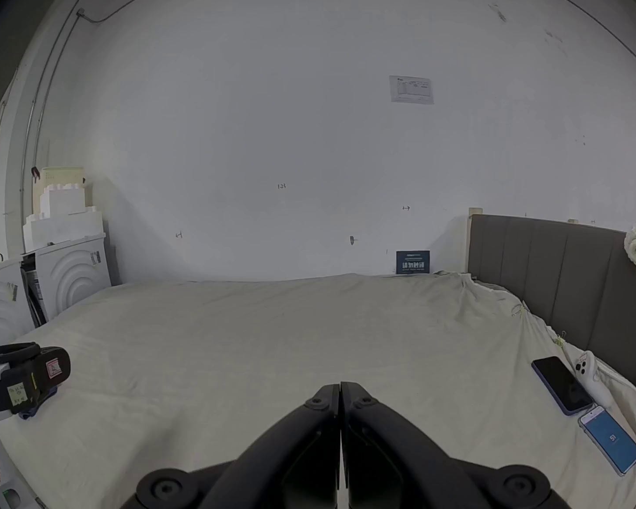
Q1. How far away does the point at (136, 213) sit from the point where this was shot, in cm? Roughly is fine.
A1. 133 centimeters or so.

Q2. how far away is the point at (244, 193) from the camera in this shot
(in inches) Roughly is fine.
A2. Depth: 49 inches.

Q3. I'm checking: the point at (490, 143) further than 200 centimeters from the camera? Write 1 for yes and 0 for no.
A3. 0

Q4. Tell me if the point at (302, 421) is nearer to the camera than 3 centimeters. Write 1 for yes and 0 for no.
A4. 0

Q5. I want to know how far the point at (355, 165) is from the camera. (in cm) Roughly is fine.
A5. Its depth is about 115 centimeters.

